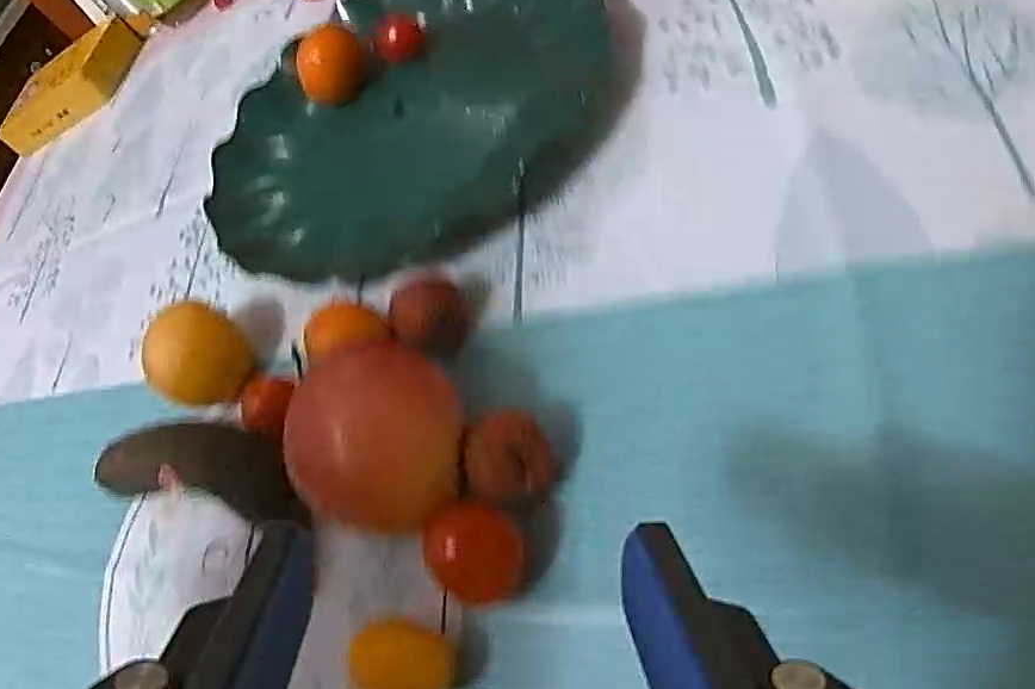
To place a cup beside the small yellow fruit located at (x=196, y=353) on the side away from the red apple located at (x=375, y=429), should it go right or left of the small yellow fruit located at (x=196, y=353) in the image?
left
In a Ken Burns effect going from the small yellow fruit located at (x=196, y=353) to the red apple, does the view drift right or left?
right
